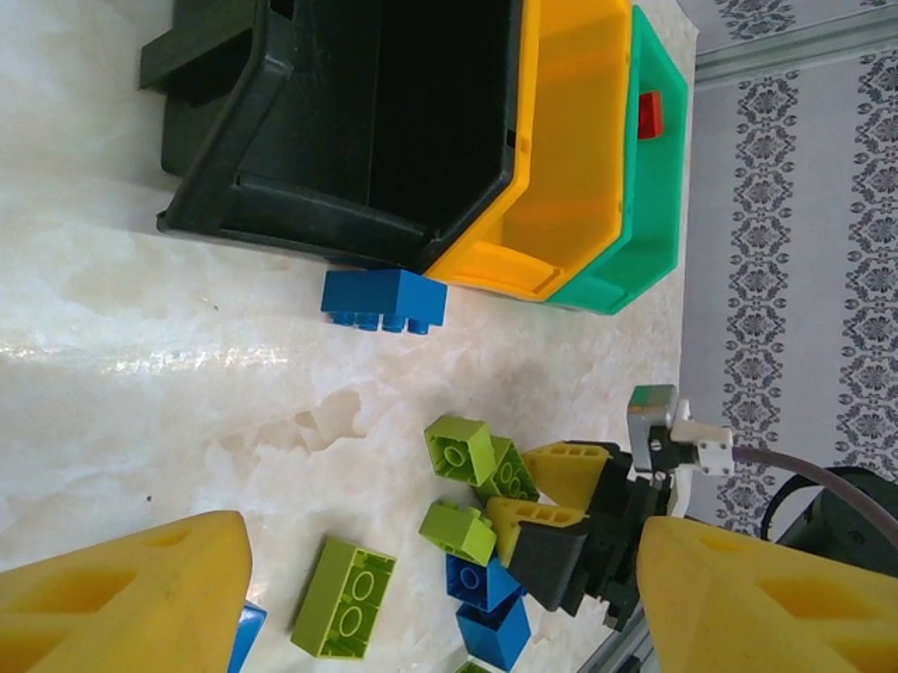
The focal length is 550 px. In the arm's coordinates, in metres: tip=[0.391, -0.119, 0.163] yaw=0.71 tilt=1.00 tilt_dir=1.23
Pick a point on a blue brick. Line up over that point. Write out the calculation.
Blue brick: at (382, 297)
Going straight down, the gripper lands at: (90, 435)
Error right in the image ≈ 0.096 m
Error up in the image ≈ 0.048 m
Image right, in the arm's axes = (cos(yaw), sin(yaw)) = (cos(0.71), sin(0.71)) = (0.758, 0.652)
Image up, in the arm's axes = (-sin(yaw), cos(yaw)) = (-0.652, 0.758)
Move = error right × image right + error up × image up = 0.096 × (0.758, 0.652) + 0.048 × (-0.652, 0.758) = (0.041, 0.099) m
Target = tip + move = (0.391, -0.119) + (0.041, 0.099) = (0.432, -0.020) m
Distance to move = √(0.041² + 0.099²) = 0.107 m
Lined up before the move (within 0.02 m)? 0.107 ≥ 0.02, so no
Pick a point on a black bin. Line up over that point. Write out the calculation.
Black bin: at (232, 160)
Going straight down, the gripper lands at: (90, 435)
Error right in the image ≈ 0.016 m
Error up in the image ≈ 0.083 m
Image right, in the arm's axes = (cos(yaw), sin(yaw)) = (cos(0.71), sin(0.71)) = (0.758, 0.652)
Image up, in the arm's axes = (-sin(yaw), cos(yaw)) = (-0.652, 0.758)
Move = error right × image right + error up × image up = 0.016 × (0.758, 0.652) + 0.083 × (-0.652, 0.758) = (-0.042, 0.073) m
Target = tip + move = (0.391, -0.119) + (-0.042, 0.073) = (0.349, -0.046) m
Distance to move = √((-0.042)² + 0.073²) = 0.084 m
Lined up before the move (within 0.02 m)? 0.084 ≥ 0.02, so no
